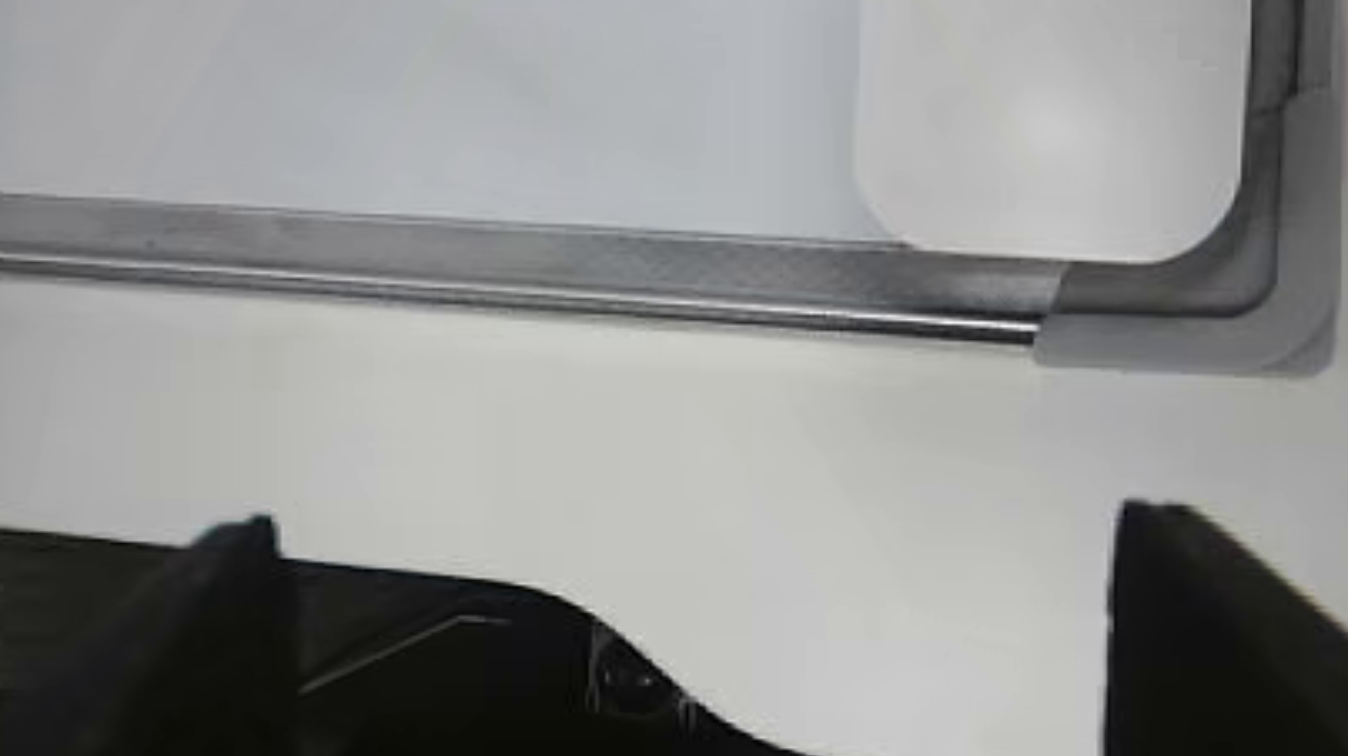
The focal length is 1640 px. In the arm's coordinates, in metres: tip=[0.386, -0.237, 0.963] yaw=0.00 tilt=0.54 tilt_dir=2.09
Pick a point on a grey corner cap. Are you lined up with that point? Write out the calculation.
Grey corner cap: pixel (1205, 302)
Spot straight below the gripper: (954, 456)
Gap right in the image ≈ 0.041 m
Gap up in the image ≈ 0.026 m
Image right, in the arm's axes = (cos(yaw), sin(yaw)) = (cos(0.00), sin(0.00)) = (1.000, 0.000)
Image up, in the arm's axes = (-sin(yaw), cos(yaw)) = (0.000, 1.000)
Move = gap right × image right + gap up × image up = 0.041 × (1.000, 0.000) + 0.026 × (0.000, 1.000) = (0.041, 0.026) m
Target = tip + move = (0.386, -0.237) + (0.041, 0.026) = (0.427, -0.211) m
Distance to move = √(0.041² + 0.026²) = 0.049 m
Lined up (within 0.02 m)? 0.049 ≥ 0.02, so no
